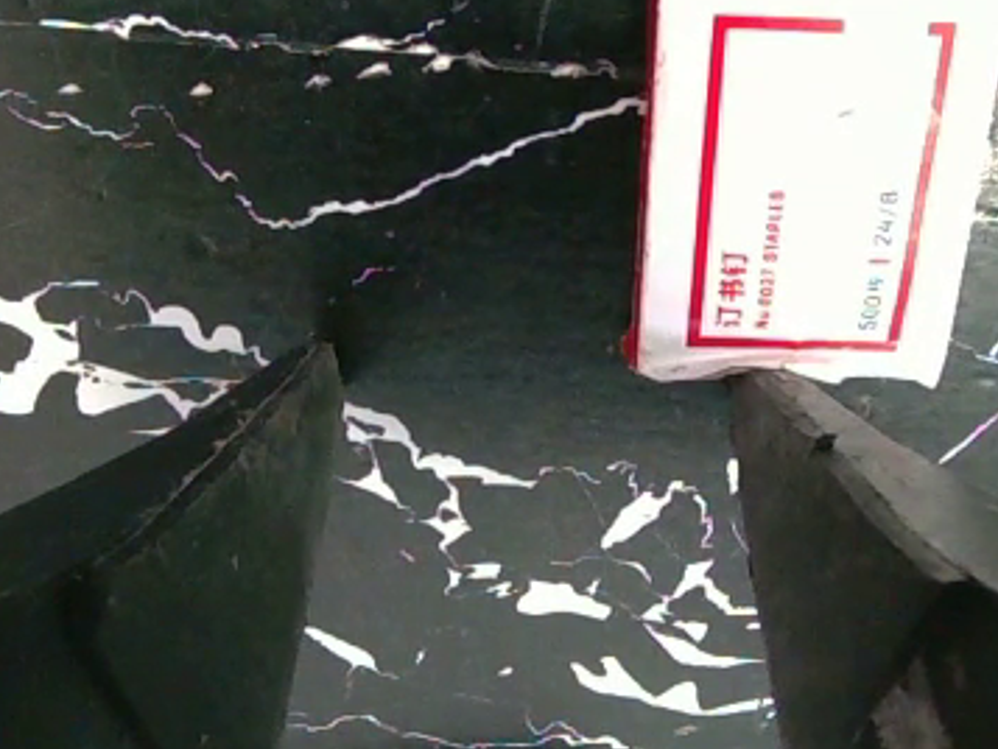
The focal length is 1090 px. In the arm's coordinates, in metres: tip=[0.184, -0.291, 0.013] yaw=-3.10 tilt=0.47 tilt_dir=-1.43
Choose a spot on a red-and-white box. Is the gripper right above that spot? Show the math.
Red-and-white box: pixel (834, 113)
Where the gripper would land: (531, 361)
Offset right in the image ≈ 0.035 m
Offset up in the image ≈ 0.041 m
Image right, in the arm's axes = (cos(yaw), sin(yaw)) = (cos(-3.10), sin(-3.10)) = (-0.999, -0.042)
Image up, in the arm's axes = (-sin(yaw), cos(yaw)) = (0.042, -0.999)
Move = offset right × image right + offset up × image up = 0.035 × (-0.999, -0.042) + 0.041 × (0.042, -0.999) = (-0.033, -0.042) m
Goal = tip + move = (0.184, -0.291) + (-0.033, -0.042) = (0.151, -0.333) m
Distance to move = √((-0.033)² + (-0.042)²) = 0.053 m
Lined up (within 0.02 m)? 0.053 ≥ 0.02, so no
